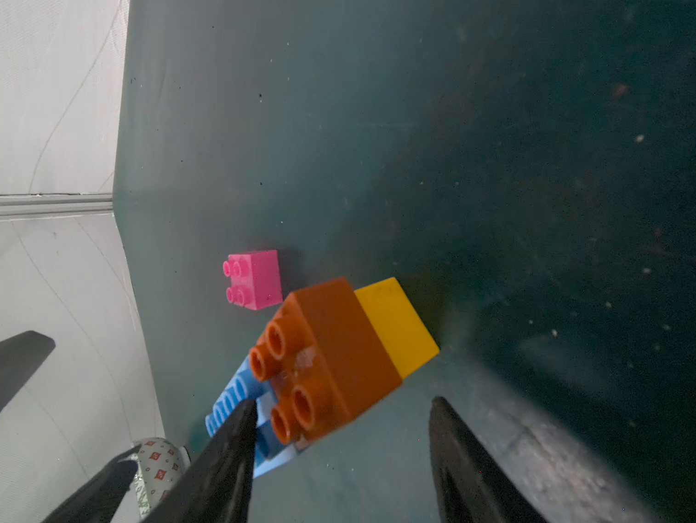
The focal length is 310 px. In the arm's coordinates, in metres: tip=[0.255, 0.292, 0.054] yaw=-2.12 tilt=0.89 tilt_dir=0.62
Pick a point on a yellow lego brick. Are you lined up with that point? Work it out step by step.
Yellow lego brick: pixel (405, 337)
Spot straight below the gripper: (335, 418)
Offset right in the image ≈ 0.002 m
Offset up in the image ≈ 0.015 m
Image right, in the arm's axes = (cos(yaw), sin(yaw)) = (cos(-2.12), sin(-2.12)) = (-0.522, -0.853)
Image up, in the arm's axes = (-sin(yaw), cos(yaw)) = (0.853, -0.522)
Move = offset right × image right + offset up × image up = 0.002 × (-0.522, -0.853) + 0.015 × (0.853, -0.522) = (0.012, -0.010) m
New position = tip + move = (0.255, 0.292) + (0.012, -0.010) = (0.267, 0.282) m
Length of the move = √(0.012² + (-0.010)²) = 0.016 m
Lined up (within 0.02 m)? 0.016 < 0.02, so yes
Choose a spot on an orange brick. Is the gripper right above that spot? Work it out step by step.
Orange brick: pixel (319, 355)
Spot straight below the gripper: (335, 418)
Offset right in the image ≈ 0.006 m, after correcting for the viewing angle (in raw pixels, the point is left of the landing spot)
Offset up in the image ≈ 0.026 m
Image right, in the arm's axes = (cos(yaw), sin(yaw)) = (cos(-2.12), sin(-2.12)) = (-0.522, -0.853)
Image up, in the arm's axes = (-sin(yaw), cos(yaw)) = (0.853, -0.522)
Move = offset right × image right + offset up × image up = 0.006 × (-0.522, -0.853) + 0.026 × (0.853, -0.522) = (0.019, -0.019) m
New position = tip + move = (0.255, 0.292) + (0.019, -0.019) = (0.274, 0.273) m
Length of the move = √(0.019² + (-0.019)²) = 0.027 m
Lined up (within 0.02 m)? 0.027 ≥ 0.02, so no
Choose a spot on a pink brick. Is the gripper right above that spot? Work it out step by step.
Pink brick: pixel (252, 268)
Spot straight below the gripper: (335, 418)
Offset right in the image ≈ -0.105 m
Offset up in the image ≈ 0.020 m
Image right, in the arm's axes = (cos(yaw), sin(yaw)) = (cos(-2.12), sin(-2.12)) = (-0.522, -0.853)
Image up, in the arm's axes = (-sin(yaw), cos(yaw)) = (0.853, -0.522)
Move = offset right × image right + offset up × image up = -0.105 × (-0.522, -0.853) + 0.020 × (0.853, -0.522) = (0.072, 0.079) m
New position = tip + move = (0.255, 0.292) + (0.072, 0.079) = (0.327, 0.371) m
Length of the move = √(0.072² + 0.079²) = 0.107 m
Lined up (within 0.02 m)? 0.107 ≥ 0.02, so no
